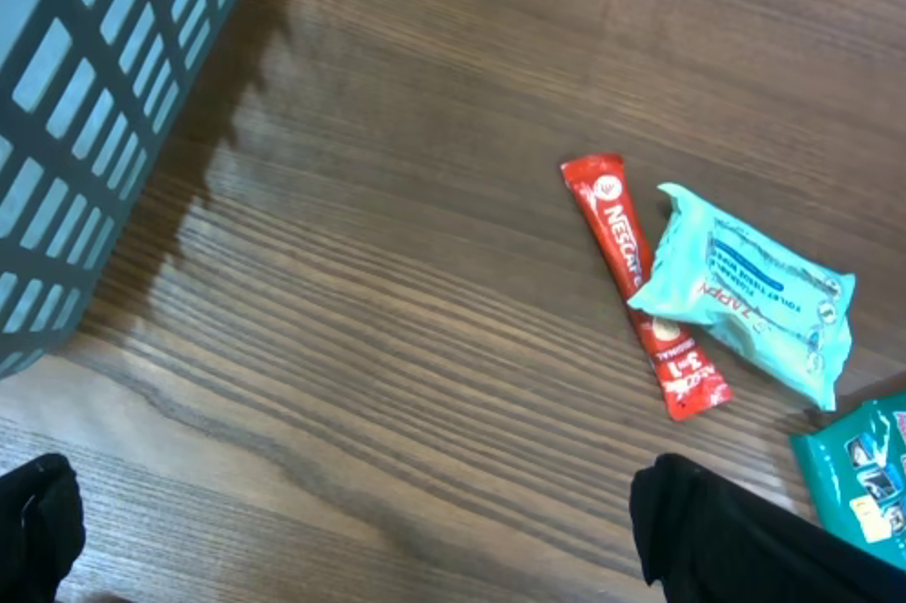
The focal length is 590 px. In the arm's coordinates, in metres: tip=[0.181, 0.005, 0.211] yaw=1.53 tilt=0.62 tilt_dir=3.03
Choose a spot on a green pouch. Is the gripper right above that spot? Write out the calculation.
Green pouch: at (872, 459)
Spot straight below the gripper: (343, 405)
Offset right in the picture ≈ 0.282 m
Offset up in the picture ≈ -0.026 m
Picture right, in the arm's axes = (cos(yaw), sin(yaw)) = (cos(1.53), sin(1.53)) = (0.041, 0.999)
Picture up, in the arm's axes = (-sin(yaw), cos(yaw)) = (-0.999, 0.041)
Move = offset right · picture right + offset up · picture up = 0.282 · (0.041, 0.999) + (-0.026) · (-0.999, 0.041) = (0.038, 0.281) m
Goal = tip + move = (0.181, 0.005) + (0.038, 0.281) = (0.219, 0.286) m
Length of the move = √(0.038² + 0.281²) = 0.284 m
Lined up (within 0.02 m)? 0.284 ≥ 0.02, so no
